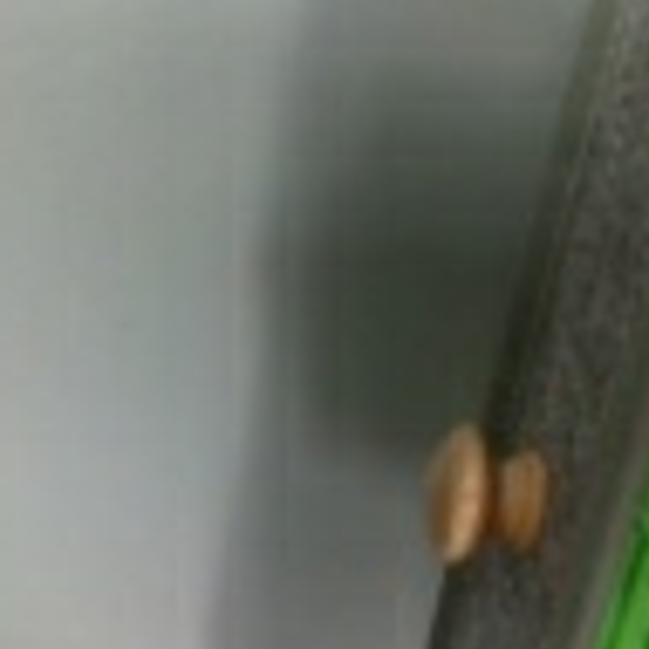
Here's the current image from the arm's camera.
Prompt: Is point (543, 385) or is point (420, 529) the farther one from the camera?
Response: Point (420, 529).

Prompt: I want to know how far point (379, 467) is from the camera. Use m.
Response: ~0.309 m.

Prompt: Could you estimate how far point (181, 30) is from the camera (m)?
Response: ~0.264 m.

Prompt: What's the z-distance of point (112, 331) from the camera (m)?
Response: ~0.295 m.

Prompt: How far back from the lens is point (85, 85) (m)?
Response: ~0.270 m.

